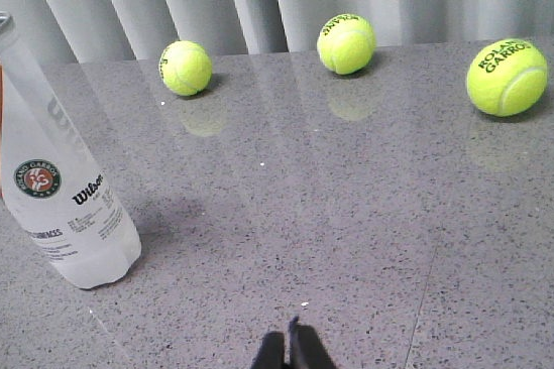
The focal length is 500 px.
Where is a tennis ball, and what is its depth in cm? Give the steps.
Position in the image: (508, 73)
Opposite edges: (495, 42), (518, 112)
Span in the image = sqrt((518 - 495)^2 + (112 - 42)^2) = 74 px
Physical span: about 6.6 cm
Distance from the camera = focal length * physical span / span in the image = 500 * 6.6 / 74 = 44.6 cm
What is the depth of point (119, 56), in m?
0.847
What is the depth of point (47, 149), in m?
0.342
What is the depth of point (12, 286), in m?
0.462
